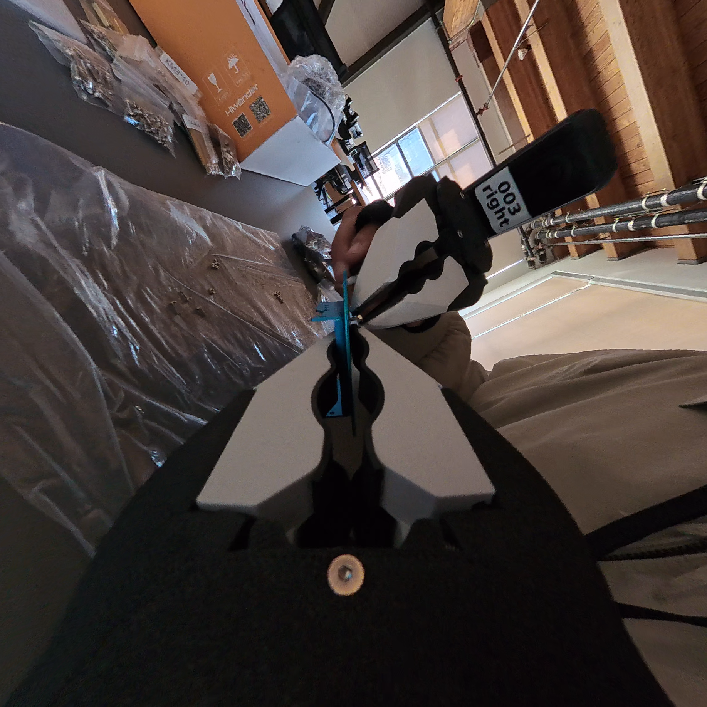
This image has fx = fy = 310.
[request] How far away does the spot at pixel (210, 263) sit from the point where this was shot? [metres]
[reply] About 0.222 metres
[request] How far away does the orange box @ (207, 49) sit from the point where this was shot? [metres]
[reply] About 0.300 metres
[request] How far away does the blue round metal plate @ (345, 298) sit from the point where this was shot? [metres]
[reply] About 0.124 metres
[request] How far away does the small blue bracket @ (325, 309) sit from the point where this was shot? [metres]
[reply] About 0.129 metres
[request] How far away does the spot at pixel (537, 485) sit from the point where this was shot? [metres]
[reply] About 0.067 metres
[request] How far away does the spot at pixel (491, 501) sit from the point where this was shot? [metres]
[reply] About 0.064 metres
